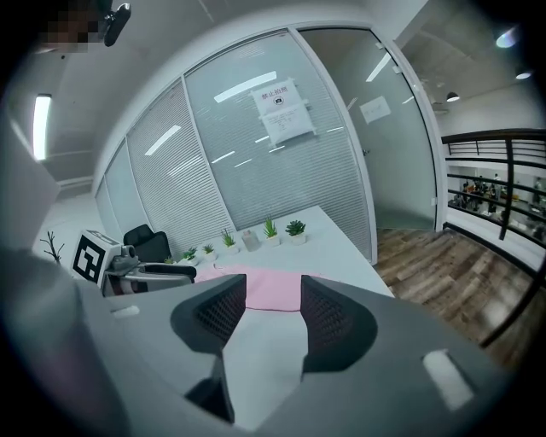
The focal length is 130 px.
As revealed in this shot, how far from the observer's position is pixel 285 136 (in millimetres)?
824

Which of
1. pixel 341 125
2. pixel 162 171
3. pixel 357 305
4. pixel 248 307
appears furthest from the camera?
pixel 162 171

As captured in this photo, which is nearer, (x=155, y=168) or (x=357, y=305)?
(x=357, y=305)

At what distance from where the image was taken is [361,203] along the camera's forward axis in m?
0.89

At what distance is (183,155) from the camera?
0.95m

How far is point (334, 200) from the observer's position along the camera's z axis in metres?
0.91

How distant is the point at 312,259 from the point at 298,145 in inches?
31.17

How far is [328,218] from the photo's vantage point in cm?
57.7

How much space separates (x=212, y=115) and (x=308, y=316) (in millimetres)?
1270

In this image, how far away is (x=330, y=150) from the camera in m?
0.82

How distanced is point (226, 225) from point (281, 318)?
968 mm

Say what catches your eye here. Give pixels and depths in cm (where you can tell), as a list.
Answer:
- shirt [273,288]: 30.5 cm
- glass partition [281,170]

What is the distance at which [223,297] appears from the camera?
6.8cm

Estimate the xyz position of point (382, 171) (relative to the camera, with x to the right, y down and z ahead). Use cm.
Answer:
(113.6, -43.4, 106.3)

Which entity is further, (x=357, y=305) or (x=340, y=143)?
(x=340, y=143)

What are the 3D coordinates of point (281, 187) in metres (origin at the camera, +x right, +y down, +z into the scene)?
(0.067, -0.196, 0.938)

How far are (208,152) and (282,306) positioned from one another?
1.12m

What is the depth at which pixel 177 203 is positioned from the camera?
1089 mm
